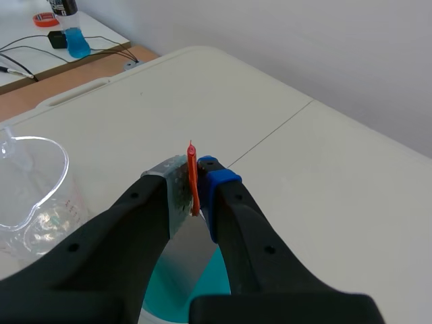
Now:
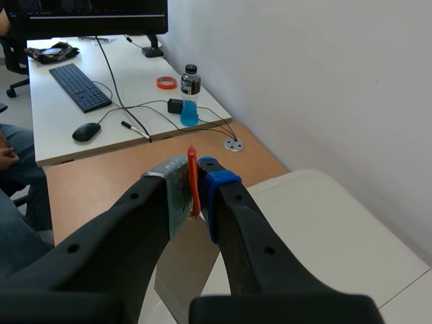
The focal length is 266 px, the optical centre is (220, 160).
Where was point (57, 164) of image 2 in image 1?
out of view
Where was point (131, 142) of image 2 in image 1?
[12, 85]
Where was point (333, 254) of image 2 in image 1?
[220, 108]
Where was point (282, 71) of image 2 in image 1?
out of view
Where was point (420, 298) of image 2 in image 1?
[306, 124]
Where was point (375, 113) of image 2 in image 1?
out of view
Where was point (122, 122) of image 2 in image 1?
out of view
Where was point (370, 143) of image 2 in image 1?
[255, 11]
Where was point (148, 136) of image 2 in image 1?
[32, 75]
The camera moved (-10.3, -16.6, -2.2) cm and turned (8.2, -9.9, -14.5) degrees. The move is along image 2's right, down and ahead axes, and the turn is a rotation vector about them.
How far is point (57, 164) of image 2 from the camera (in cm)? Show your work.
Match in image 1: out of view, so can't triangulate
Depth ≈ 81.2 cm
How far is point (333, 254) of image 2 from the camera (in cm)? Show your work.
Match in image 1: (220, 108)
Lens distortion: small
Corrected for the turn = (220, 108) rotated by (-8.2, 9.9, 14.5) degrees = (274, 153)
Parallax in y = 153 − 254 = -101 px
Pixels from centre = 153 − 160 = -7 px
Depth = (focal length × move down − pixels from centre × move ahead) ÷ parallax = (266 × (-16.6) − (-7) × (-2.2)) ÷ (-101) = (-4415.6 − 15.4) ÷ (-101) = -4431 ÷ (-101) = 43.9 cm
